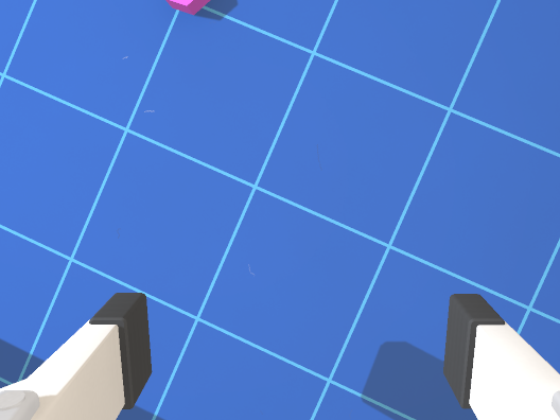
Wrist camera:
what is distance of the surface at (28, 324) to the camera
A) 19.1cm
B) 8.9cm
A)
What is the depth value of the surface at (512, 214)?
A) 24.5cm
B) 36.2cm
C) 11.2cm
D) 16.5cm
D)
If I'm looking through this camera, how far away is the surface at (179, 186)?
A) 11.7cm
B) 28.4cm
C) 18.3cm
C)
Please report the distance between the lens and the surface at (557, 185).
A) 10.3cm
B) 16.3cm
B)
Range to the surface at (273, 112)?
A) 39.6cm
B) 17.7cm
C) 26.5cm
B)
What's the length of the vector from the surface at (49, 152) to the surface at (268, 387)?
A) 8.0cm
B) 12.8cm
B)
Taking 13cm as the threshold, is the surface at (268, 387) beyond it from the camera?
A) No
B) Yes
B)
